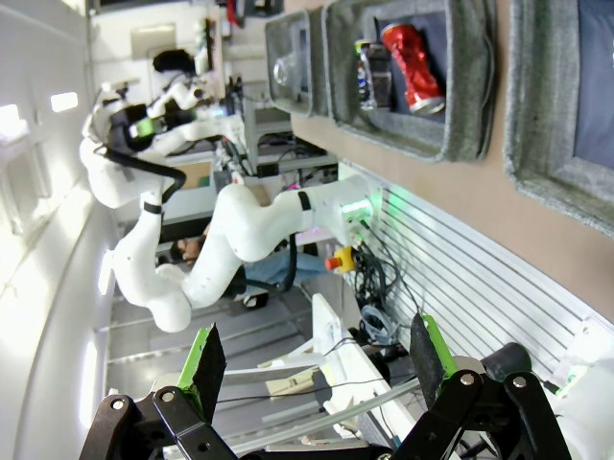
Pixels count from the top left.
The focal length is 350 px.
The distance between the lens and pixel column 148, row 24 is 4485 millimetres.
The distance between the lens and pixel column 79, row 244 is 3478 millimetres.
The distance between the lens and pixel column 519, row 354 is 513 millimetres.
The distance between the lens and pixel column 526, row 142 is 276 millimetres.
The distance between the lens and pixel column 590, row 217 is 196 millimetres.
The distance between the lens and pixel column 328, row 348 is 1162 millimetres.
